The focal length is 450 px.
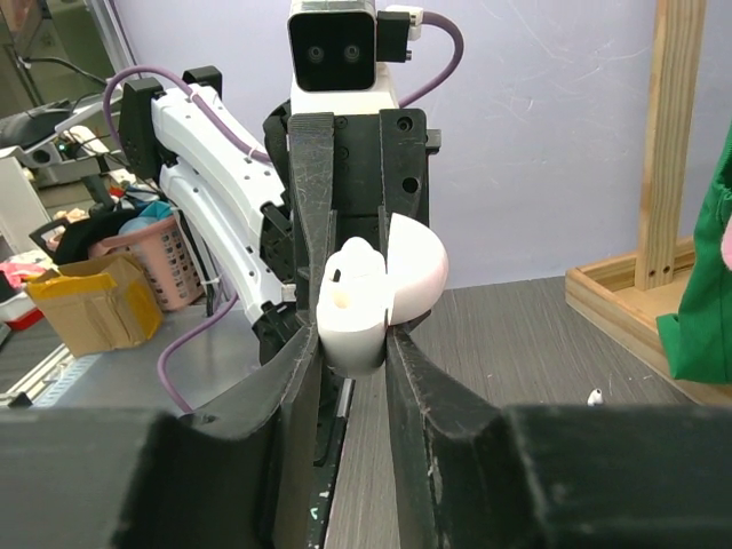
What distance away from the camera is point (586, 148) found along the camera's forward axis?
661 millimetres

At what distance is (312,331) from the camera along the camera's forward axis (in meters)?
0.13

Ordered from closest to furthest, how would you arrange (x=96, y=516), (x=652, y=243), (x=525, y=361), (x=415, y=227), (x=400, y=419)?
1. (x=96, y=516)
2. (x=400, y=419)
3. (x=415, y=227)
4. (x=525, y=361)
5. (x=652, y=243)

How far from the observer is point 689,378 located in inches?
15.58

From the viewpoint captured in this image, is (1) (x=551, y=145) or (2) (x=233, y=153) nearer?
(2) (x=233, y=153)

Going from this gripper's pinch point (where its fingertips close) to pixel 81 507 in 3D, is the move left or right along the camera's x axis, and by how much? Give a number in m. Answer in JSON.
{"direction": "left", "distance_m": 0.016}

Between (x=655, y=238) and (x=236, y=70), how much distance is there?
63.7 cm

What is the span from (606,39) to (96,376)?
89.7 centimetres

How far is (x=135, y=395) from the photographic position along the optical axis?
2.130ft

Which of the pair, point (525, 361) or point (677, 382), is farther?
point (525, 361)

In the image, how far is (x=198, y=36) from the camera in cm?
65.8

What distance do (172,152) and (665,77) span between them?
534 mm

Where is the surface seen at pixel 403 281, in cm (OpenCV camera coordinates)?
(1.2, 0.1, 12.8)

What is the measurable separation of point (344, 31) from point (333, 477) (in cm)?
40.1

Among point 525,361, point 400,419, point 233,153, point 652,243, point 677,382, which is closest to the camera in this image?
point 400,419

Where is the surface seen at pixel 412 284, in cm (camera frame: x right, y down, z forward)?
(1.5, 0.1, 12.8)

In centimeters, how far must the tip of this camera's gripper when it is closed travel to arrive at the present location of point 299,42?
14.8

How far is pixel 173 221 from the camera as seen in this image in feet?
2.63

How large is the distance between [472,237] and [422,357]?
66.7 centimetres

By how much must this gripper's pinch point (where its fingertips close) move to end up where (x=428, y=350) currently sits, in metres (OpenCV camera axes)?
(0.094, 0.078, 0.457)

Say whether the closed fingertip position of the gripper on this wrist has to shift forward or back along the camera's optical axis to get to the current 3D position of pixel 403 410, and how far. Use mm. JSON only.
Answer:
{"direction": "back", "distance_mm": 65}

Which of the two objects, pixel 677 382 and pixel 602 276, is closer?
pixel 677 382

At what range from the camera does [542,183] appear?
69.4cm

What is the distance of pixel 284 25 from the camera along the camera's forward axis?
63.9 centimetres

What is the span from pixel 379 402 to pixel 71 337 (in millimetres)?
564

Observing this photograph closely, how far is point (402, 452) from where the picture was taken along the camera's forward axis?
86 millimetres

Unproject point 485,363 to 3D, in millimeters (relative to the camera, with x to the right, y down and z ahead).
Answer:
(156, 104, 559)
